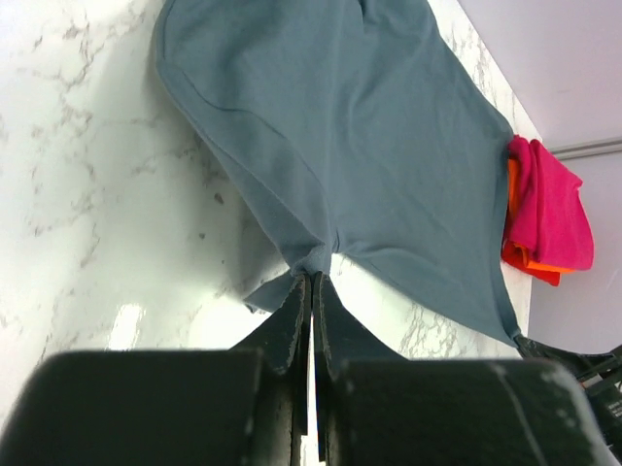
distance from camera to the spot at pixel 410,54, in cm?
46.7 cm

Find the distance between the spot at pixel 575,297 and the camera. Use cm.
81.2 cm

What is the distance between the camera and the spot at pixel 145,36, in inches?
10.6 in

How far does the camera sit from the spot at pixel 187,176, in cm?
28.8 cm

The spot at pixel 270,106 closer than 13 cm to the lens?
no

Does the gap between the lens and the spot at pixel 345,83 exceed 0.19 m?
yes

